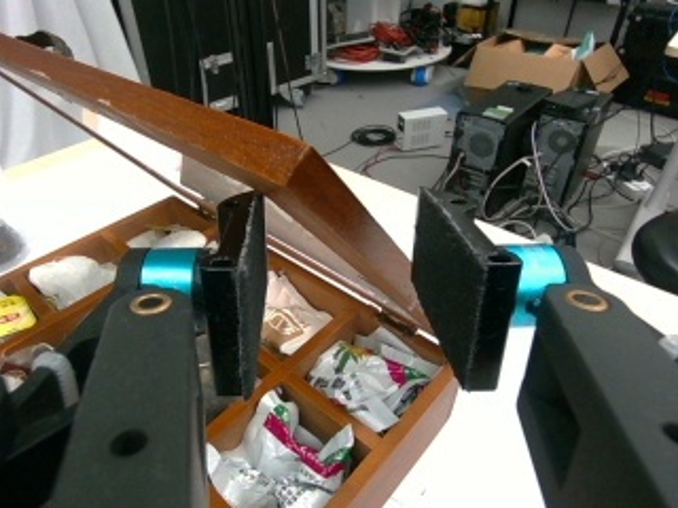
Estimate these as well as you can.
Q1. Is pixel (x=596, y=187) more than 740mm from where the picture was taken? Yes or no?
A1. yes

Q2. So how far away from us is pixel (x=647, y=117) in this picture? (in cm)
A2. Its depth is about 240.5cm.

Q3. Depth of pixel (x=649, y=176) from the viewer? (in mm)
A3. Depth: 1804mm.

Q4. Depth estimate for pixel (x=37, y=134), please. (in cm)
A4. Its depth is about 154.5cm.

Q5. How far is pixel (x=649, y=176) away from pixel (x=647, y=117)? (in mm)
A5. ~812mm

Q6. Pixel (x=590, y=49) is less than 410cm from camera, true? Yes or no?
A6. yes

